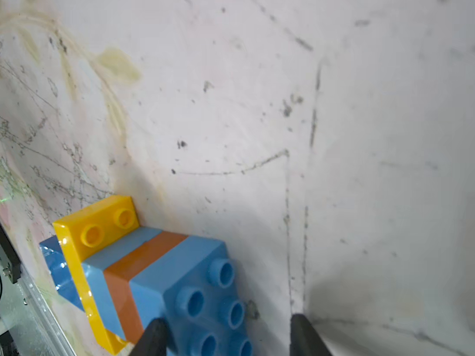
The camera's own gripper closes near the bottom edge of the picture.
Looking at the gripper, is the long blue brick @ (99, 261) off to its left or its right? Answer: The answer is left.
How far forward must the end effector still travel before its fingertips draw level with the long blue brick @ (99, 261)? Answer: Still 0.031 m.
